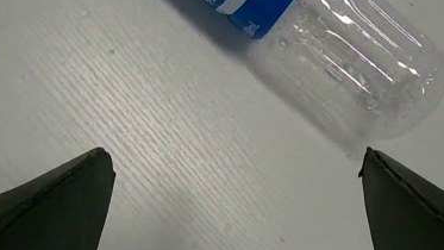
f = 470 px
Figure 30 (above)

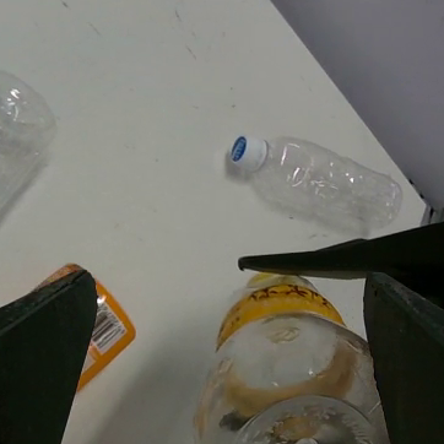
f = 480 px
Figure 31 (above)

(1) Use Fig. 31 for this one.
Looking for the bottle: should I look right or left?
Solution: Right
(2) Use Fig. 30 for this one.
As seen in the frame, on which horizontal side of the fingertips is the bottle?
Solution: Right
